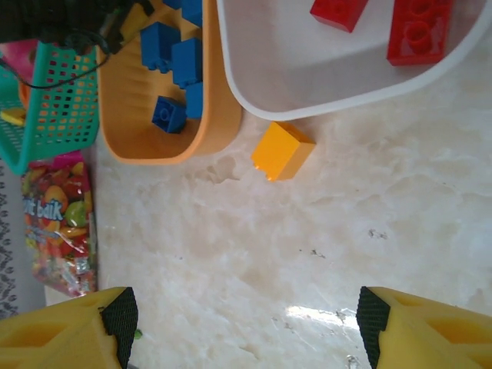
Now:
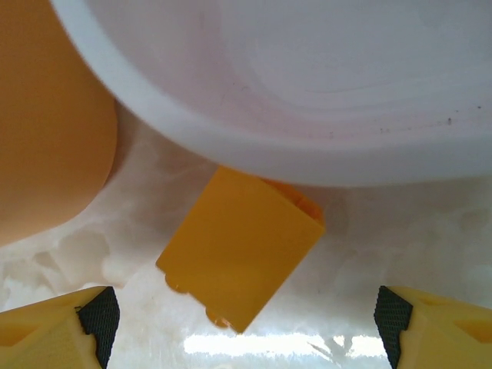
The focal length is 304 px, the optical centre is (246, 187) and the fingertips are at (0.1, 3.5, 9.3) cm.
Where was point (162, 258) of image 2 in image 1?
[253, 155]
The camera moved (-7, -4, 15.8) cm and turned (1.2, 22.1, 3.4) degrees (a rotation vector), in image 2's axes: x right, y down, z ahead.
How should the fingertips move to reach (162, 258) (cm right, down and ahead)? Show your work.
Match in image 1: (253, 155)
Lens distortion: small
Corrected for the turn = (253, 155) rotated by (-1.2, -22.1, -3.4) degrees = (129, 163)
Parallax in y = 163 - 258 = -95 px
Pixels from centre = 163 - 187 = -24 px
Depth = (focal length × move down - pixels from centre × move ahead) / parallax = (304 × (-4) - (-24) × 15.8) / (-95) = (-1216 - (-379.2)) / (-95) = -836.8 / (-95) = 8.8 cm
Right of the camera = (x - centre x) × depth / focal length = (162 - 246) × 8.8 / 304 = -2.4 cm
Down from the camera = (y - centre y) × depth / focal length = (258 - 187) × 8.8 / 304 = 2.1 cm
Offset = (right, down, depth) - fingertips = (-2.4, 2.1, 8.8) - (0.1, 3.5, 9.3) = (-2.5, -1.4, -0.5) cm
Would the fingertips close on that exact spot? maybe
